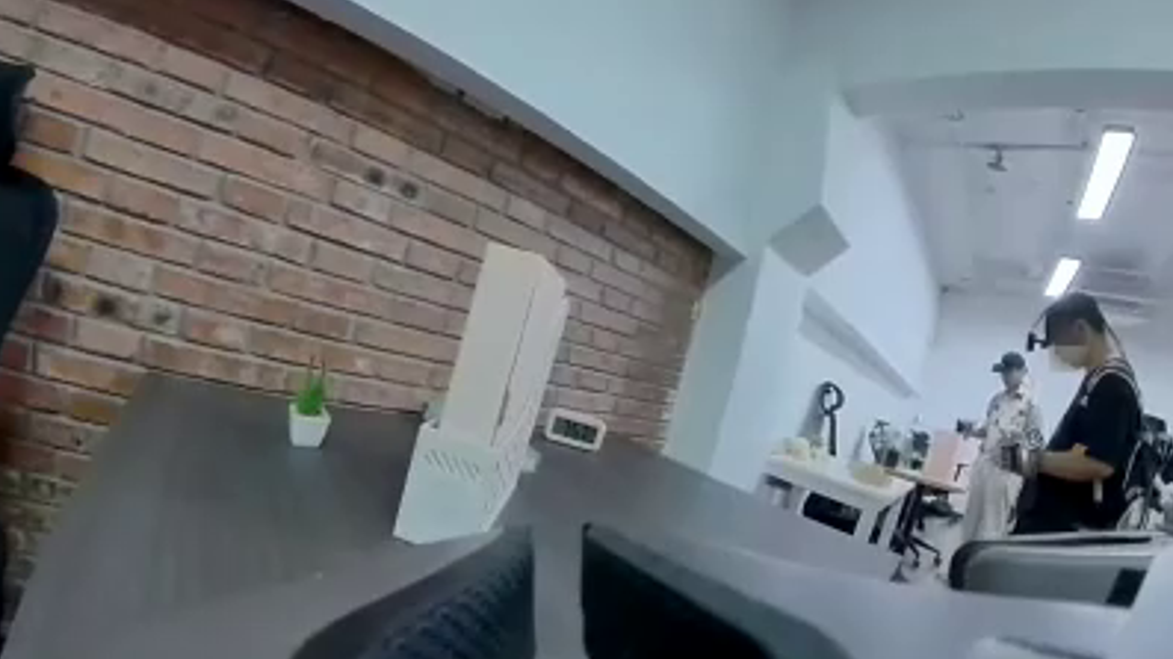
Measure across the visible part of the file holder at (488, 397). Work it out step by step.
Actual size ≈ 30.6 cm
Edge pixels: (439, 540), (534, 256)
Size in pixels = √((534 − 439)² + (540 − 256)²) = 299 px
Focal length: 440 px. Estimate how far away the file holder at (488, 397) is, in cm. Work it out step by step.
Depth = focal length × actual size / size in pixels = 440 × 30.6 / 299 = 45.0 cm
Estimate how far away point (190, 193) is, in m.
0.585
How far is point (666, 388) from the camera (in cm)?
144.9
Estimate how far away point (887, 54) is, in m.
1.270
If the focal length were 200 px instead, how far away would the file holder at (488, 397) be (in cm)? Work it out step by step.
Depth = focal length × actual size / size in pixels = 200 × 30.6 / 299 = 20.5 cm
